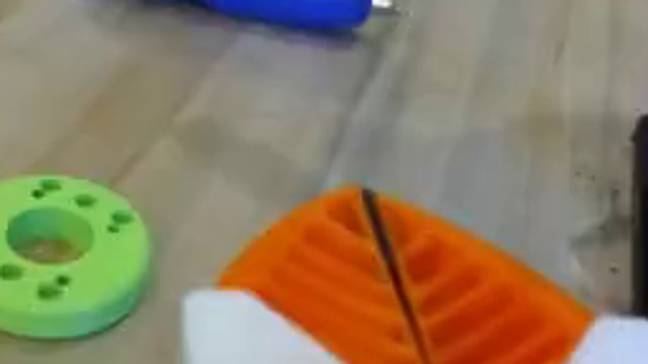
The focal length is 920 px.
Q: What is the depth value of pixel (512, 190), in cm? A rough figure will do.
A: 53 cm
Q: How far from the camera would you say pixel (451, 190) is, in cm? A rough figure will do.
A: 51 cm
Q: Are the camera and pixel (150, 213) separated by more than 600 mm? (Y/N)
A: N
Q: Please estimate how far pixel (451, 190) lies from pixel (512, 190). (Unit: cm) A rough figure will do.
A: 4 cm
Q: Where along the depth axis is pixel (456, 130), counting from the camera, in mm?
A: 565 mm
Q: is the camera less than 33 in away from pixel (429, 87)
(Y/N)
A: Y
